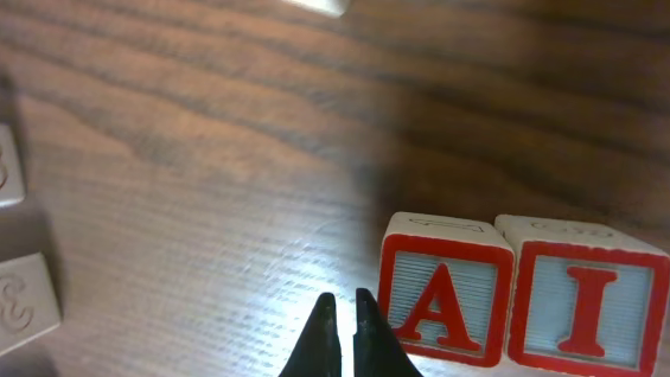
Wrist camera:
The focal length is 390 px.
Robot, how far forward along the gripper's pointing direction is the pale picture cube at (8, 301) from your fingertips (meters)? approx. 0.033 meters
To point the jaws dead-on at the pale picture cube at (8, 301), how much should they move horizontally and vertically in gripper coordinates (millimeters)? left 116 millimeters; down 23 millimeters
